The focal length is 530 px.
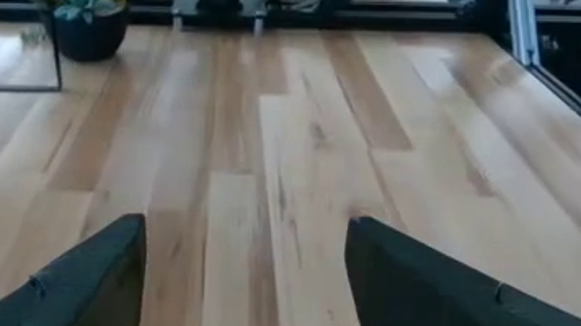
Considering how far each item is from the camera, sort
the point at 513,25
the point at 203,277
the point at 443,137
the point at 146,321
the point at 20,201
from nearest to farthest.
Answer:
the point at 146,321 < the point at 203,277 < the point at 20,201 < the point at 443,137 < the point at 513,25

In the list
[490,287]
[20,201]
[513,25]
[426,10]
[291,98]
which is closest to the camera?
[490,287]

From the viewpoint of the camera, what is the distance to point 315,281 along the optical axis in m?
0.34

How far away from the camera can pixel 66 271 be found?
73mm

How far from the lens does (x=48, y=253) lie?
33.4 centimetres

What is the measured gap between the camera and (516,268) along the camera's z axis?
37.6 centimetres

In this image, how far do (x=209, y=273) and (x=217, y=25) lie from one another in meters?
0.45

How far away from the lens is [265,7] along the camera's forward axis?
0.72m

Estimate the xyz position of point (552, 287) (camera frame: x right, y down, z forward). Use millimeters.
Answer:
(163, 79, 364)

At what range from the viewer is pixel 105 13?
1.802 feet

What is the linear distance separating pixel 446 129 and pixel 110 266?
48.4 cm

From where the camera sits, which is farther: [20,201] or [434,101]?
[434,101]

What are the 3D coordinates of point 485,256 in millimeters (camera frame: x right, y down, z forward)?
(129, 63, 382)

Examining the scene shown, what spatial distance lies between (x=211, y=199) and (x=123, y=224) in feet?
1.00

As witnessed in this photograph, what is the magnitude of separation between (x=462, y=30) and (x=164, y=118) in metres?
0.47

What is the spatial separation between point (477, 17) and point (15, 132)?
61.3 cm

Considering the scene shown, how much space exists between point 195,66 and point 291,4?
0.20 metres

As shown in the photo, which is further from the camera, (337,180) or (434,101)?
(434,101)

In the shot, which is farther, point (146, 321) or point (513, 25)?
point (513, 25)

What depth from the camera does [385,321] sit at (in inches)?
3.66

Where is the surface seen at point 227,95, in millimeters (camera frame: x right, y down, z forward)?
(-67, -71, 549)

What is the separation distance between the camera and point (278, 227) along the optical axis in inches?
15.09

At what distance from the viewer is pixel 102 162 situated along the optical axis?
426 millimetres
